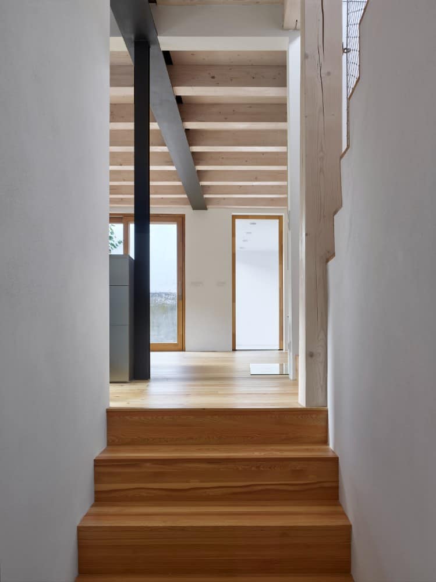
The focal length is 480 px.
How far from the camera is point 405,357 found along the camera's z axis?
1.35 meters

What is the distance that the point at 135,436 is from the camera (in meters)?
2.47

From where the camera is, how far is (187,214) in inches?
317

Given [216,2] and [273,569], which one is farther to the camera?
[216,2]

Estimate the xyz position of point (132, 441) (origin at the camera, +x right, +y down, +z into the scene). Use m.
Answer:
(-0.44, 0.77, 2.47)

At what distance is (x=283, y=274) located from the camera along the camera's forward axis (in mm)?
8125

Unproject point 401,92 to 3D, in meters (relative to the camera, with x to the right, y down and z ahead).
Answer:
(0.53, -0.57, 1.40)

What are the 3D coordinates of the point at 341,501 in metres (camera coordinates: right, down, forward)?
(0.56, 0.95, 2.17)

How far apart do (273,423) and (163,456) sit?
1.94 feet

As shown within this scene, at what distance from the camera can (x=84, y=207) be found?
6.83ft

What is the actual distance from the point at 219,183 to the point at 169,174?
0.78 metres

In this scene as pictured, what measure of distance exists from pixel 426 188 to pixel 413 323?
1.16 ft

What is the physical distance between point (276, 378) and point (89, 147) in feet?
7.79

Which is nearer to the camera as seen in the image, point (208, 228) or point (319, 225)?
point (319, 225)

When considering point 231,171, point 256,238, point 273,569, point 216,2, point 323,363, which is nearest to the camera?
point 273,569

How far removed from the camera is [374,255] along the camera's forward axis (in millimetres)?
1662

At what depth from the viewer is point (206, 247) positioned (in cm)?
802

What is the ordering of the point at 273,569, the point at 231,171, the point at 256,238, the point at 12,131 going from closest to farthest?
the point at 12,131, the point at 273,569, the point at 231,171, the point at 256,238

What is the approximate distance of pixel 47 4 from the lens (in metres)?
1.63

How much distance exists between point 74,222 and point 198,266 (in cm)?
609

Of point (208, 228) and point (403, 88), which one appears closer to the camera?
point (403, 88)

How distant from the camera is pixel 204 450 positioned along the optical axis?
7.75 ft

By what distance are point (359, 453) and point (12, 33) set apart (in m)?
1.82
